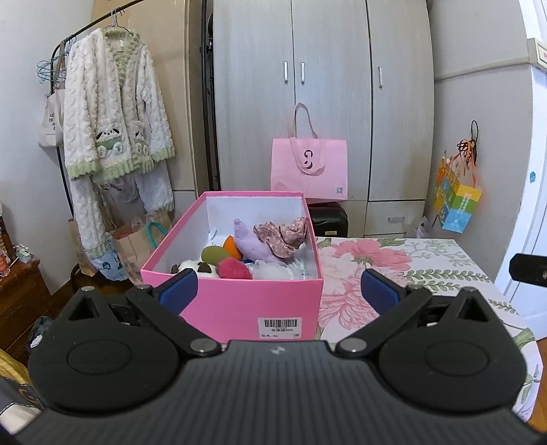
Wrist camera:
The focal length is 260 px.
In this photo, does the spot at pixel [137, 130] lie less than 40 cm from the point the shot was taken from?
no

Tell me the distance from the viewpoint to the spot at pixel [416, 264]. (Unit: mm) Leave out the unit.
446

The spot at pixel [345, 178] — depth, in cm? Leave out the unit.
101.4

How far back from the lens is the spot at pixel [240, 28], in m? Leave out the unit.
0.911

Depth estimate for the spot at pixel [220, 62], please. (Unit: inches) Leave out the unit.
38.4

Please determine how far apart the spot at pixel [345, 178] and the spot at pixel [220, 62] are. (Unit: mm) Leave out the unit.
743

